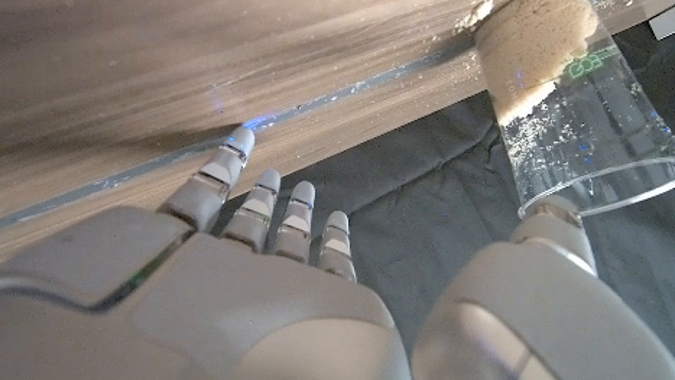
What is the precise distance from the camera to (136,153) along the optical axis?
0.159 meters

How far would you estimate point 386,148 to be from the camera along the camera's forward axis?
1.732 ft

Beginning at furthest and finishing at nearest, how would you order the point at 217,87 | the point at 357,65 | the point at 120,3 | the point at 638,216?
the point at 638,216 > the point at 357,65 > the point at 217,87 > the point at 120,3

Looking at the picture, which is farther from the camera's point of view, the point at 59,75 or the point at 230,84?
the point at 230,84

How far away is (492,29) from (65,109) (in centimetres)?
23.1

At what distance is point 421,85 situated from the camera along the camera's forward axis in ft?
1.032

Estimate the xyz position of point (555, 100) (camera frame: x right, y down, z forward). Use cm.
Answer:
(13.0, -5.0, 19.5)

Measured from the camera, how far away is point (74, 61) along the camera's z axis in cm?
8.4

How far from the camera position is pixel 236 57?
4.64 inches

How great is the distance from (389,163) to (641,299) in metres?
0.535

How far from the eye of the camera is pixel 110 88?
0.102 metres

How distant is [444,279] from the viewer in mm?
516

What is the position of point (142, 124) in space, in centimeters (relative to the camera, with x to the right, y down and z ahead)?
(-8.3, -2.6, 13.3)

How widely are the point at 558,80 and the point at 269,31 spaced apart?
17.4 centimetres

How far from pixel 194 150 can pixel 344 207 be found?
32.3 centimetres

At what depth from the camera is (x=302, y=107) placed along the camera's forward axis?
208 millimetres

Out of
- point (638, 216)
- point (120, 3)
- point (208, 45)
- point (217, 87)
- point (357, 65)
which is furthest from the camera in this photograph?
point (638, 216)

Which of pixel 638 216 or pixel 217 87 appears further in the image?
pixel 638 216

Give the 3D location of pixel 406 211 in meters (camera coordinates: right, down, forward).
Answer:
(0.110, 0.031, 0.517)

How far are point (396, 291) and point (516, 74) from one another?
1.196 ft

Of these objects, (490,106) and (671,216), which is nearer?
(490,106)

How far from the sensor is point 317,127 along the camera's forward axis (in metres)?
0.281

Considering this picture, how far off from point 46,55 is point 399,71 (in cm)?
20.0
